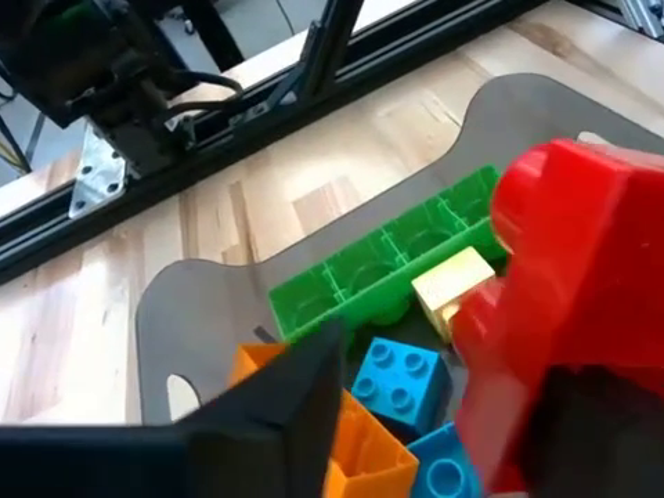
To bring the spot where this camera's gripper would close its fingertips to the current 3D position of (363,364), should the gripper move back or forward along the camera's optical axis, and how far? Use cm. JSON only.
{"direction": "forward", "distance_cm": 8.0}

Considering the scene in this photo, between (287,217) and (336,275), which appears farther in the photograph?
(287,217)

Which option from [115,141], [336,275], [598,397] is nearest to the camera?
[598,397]

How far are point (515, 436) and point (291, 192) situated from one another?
0.27 m

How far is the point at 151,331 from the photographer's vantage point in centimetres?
17.8

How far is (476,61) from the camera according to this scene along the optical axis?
13.60 inches

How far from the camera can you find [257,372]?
0.249 feet

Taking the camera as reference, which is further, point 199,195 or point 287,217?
point 199,195

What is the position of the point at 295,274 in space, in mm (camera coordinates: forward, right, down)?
(211, -16, 12)

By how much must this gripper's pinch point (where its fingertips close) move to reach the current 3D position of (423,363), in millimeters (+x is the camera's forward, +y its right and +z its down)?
(66, 15, 25)

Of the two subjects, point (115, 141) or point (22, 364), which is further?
point (115, 141)

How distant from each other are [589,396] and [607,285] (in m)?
0.02

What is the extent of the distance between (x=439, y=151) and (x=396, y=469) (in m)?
0.21

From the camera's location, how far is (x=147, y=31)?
33.6 cm

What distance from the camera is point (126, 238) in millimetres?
373

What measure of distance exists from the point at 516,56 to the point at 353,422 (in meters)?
0.30

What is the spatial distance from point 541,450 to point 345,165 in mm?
271

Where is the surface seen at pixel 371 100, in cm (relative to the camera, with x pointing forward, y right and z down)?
(36.5, 3.3, -12.2)

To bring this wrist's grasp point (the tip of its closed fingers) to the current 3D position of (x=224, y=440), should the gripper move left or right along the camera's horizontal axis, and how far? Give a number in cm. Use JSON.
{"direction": "left", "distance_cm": 3.1}

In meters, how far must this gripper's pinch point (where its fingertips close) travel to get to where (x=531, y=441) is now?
0.04

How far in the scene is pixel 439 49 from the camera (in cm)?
36.3

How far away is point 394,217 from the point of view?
20.8cm

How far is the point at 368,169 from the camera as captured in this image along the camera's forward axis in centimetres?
31.5

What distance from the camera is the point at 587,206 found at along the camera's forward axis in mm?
64

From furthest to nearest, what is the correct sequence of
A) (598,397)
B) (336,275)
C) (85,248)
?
(85,248), (336,275), (598,397)

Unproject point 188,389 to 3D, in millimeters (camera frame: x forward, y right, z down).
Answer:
(173, -53, 53)

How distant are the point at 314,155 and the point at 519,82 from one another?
7.31 inches
